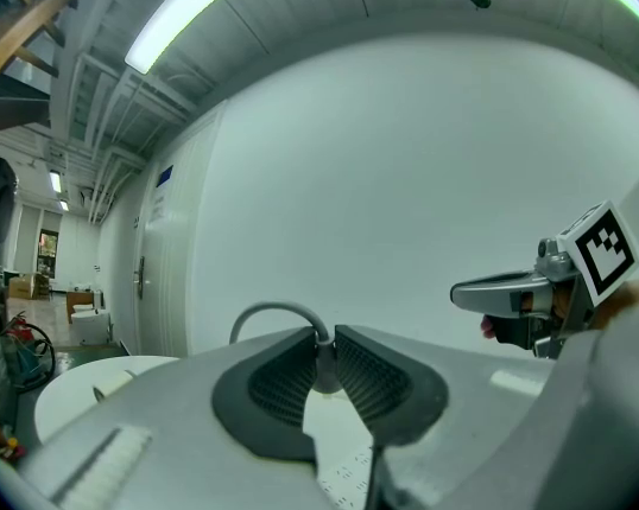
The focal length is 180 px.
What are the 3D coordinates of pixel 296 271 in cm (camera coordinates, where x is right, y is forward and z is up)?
(-6.6, 51.1, -4.6)

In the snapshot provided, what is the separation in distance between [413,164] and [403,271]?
0.904ft

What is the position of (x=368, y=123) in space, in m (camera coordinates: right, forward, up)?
(0.149, 0.447, 0.392)

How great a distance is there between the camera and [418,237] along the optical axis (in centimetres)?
39.0

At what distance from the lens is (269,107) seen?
62.3cm

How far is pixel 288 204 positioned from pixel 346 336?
0.496 m

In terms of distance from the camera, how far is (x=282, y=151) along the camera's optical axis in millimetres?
566

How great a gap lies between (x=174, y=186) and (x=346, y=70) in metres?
1.150

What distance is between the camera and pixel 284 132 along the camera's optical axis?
57.0cm

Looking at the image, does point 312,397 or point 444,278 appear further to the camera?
point 312,397

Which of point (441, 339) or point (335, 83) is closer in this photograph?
point (441, 339)

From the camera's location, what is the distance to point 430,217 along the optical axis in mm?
380

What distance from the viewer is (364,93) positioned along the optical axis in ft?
1.491

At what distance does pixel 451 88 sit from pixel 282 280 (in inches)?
31.78

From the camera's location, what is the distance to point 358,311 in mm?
437

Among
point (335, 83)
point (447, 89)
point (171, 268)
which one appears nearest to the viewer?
point (447, 89)

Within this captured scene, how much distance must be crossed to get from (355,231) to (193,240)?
73.0cm

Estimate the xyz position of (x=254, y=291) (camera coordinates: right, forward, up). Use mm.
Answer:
(-209, 566, -120)

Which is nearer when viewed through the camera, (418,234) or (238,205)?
(418,234)

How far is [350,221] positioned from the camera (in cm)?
45.7

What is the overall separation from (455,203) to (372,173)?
0.224 m

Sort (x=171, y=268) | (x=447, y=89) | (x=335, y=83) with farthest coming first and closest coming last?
(x=171, y=268) → (x=335, y=83) → (x=447, y=89)

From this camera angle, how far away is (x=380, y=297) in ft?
1.371
